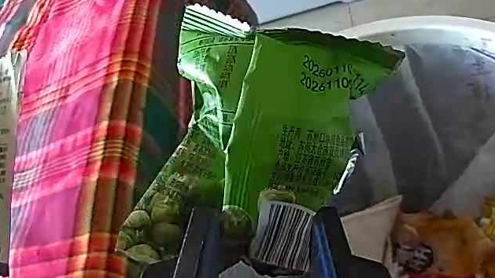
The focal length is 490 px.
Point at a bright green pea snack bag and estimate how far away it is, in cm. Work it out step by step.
Pixel: (264, 151)
Opposite edges: (228, 252), (295, 29)
Size in pixels = √((295 − 228)² + (252 − 29)²) = 233 px
Real size ≈ 5.9 cm
Depth = focal length × real size ÷ size in pixels = 490 × 5.9 ÷ 233 = 12.4 cm
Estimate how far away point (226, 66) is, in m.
0.125
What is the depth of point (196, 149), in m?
0.132
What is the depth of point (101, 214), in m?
0.219
